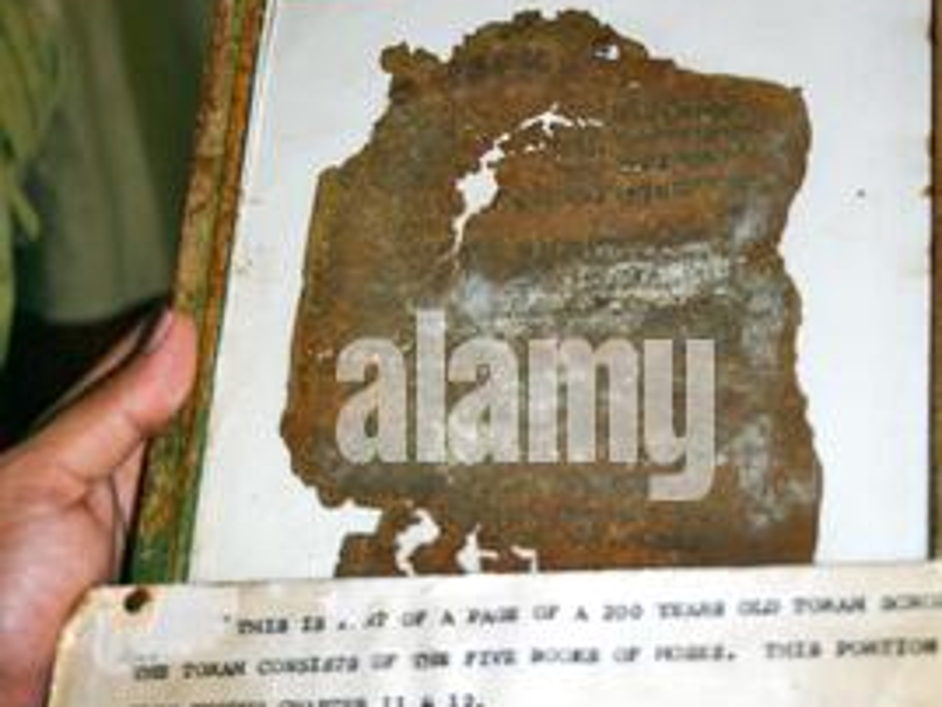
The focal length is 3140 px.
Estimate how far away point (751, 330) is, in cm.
66.7
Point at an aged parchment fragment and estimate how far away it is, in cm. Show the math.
Location: (565, 257)
Endpoints: (551, 19), (579, 565)
Apparent size = √((579 − 551)² + (565 − 19)²) = 547 px
Real size ≈ 11.9 cm
Distance from the camera = focal length × real size / apparent size = 3140 × 11.9 / 547 = 68.3 cm
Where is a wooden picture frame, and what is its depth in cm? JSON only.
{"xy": [751, 15], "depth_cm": 68.9}
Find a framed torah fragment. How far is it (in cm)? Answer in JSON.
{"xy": [593, 246], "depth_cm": 68.3}
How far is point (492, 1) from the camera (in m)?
0.71
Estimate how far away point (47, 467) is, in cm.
74.4
